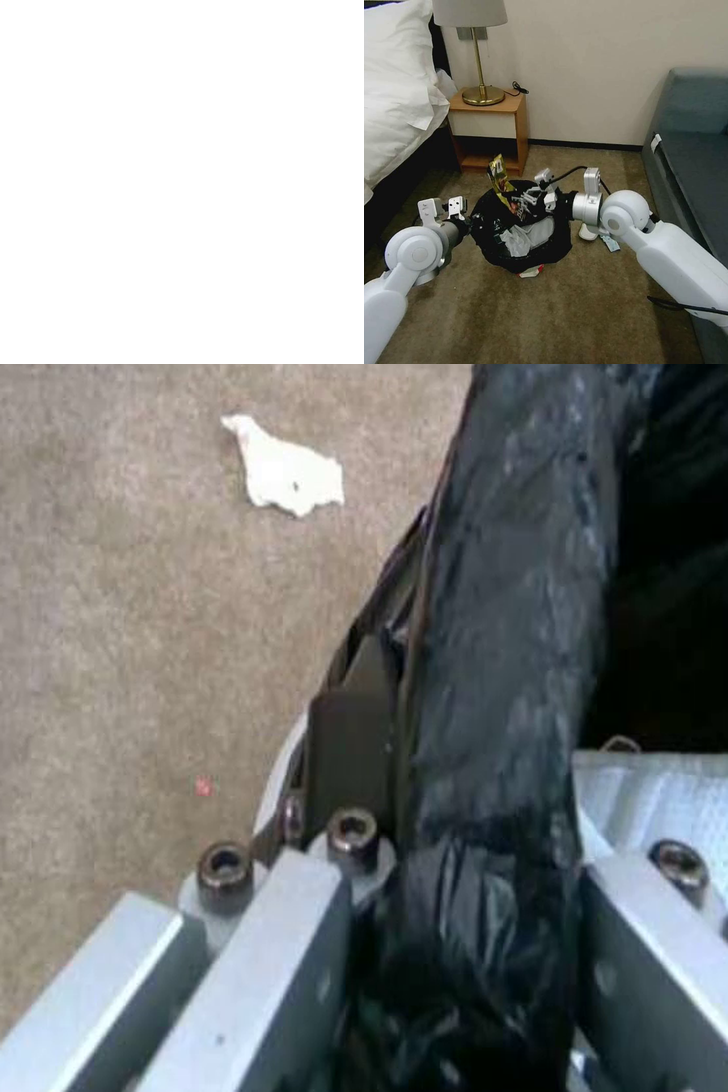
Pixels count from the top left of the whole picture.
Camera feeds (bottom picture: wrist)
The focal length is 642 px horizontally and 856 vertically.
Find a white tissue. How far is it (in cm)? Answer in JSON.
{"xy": [284, 473], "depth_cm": 61.9}
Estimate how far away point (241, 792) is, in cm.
51.0
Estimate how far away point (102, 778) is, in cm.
47.9
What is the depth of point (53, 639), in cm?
50.3
